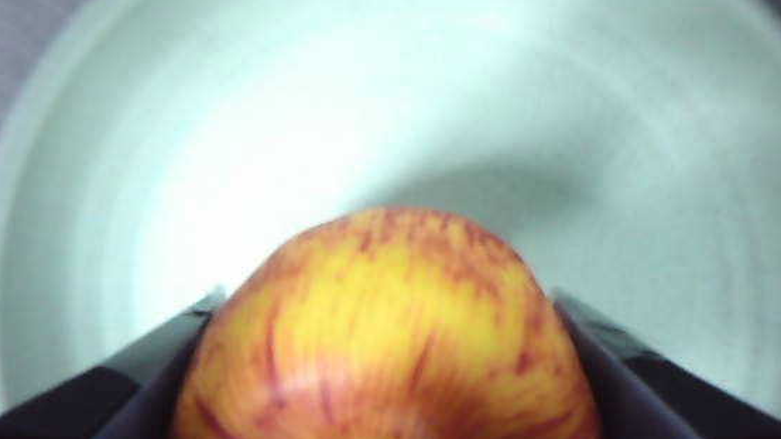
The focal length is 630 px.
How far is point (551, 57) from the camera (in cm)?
15.3
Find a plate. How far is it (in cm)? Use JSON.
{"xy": [485, 43], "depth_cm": 15.2}
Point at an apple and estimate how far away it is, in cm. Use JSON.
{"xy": [394, 339], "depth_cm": 8.1}
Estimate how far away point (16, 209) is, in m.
0.16
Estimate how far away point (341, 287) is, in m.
0.09
